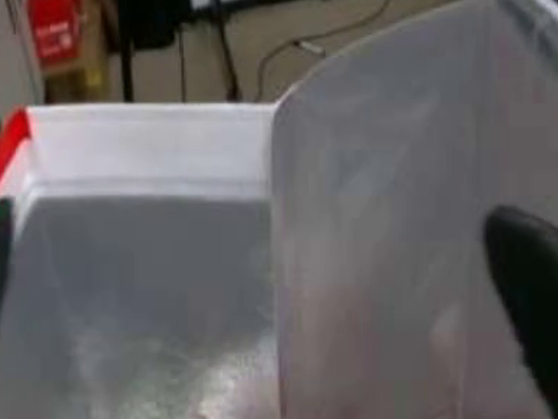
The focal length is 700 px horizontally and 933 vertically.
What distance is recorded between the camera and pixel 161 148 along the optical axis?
26.7cm

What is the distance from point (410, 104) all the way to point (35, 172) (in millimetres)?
147

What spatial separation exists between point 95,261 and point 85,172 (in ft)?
0.10

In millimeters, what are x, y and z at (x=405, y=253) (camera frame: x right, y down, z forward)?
(51, 14, 300)

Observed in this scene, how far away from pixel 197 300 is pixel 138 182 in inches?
1.96

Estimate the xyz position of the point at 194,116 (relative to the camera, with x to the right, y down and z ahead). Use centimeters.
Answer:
(-3.3, -2.6, 26.5)

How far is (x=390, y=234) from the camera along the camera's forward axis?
0.29 meters

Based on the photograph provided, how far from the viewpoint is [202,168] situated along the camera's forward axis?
0.27 metres

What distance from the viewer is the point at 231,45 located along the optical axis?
2.53 m

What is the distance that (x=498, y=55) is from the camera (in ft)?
0.93

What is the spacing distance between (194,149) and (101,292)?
6.4cm

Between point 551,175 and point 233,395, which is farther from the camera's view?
point 233,395

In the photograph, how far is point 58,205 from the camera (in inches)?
10.42

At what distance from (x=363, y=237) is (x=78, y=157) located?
11.7cm

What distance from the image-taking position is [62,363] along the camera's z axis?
0.947ft

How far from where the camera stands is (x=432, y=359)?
0.33 metres

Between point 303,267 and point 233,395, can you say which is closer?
point 303,267

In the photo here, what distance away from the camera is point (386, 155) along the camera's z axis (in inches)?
11.07

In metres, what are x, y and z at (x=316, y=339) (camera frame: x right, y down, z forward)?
(0.014, 0.041, 0.297)
